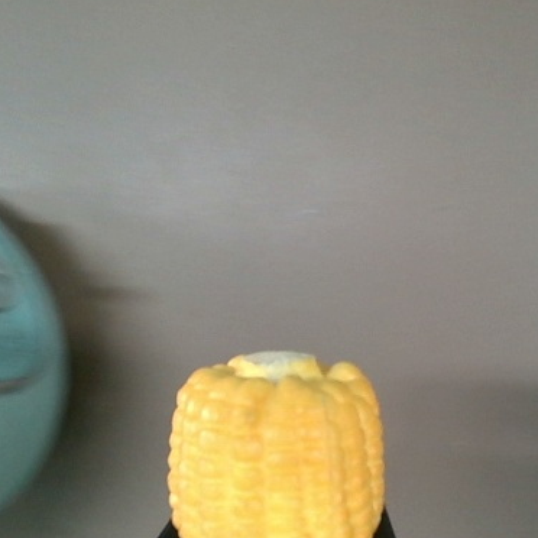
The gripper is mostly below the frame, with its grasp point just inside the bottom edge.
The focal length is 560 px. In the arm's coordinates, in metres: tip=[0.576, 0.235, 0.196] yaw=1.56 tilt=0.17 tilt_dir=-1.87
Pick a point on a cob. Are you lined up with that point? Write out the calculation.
Cob: at (276, 501)
Spot straight below the gripper: (287, 525)
Error right in the image ≈ 0.009 m
Error up in the image ≈ 0.026 m
Image right, in the arm's axes = (cos(yaw), sin(yaw)) = (cos(1.56), sin(1.56)) = (0.011, 1.000)
Image up, in the arm's axes = (-sin(yaw), cos(yaw)) = (-1.000, 0.011)
Move = error right · image right + error up · image up = 0.009 · (0.011, 1.000) + 0.026 · (-1.000, 0.011) = (-0.026, 0.009) m
Target = tip + move = (0.576, 0.235) + (-0.026, 0.009) = (0.550, 0.244) m
Distance to move = √((-0.026)² + 0.009²) = 0.028 m
Lined up (within 0.02 m)? 0.028 ≥ 0.02, so no
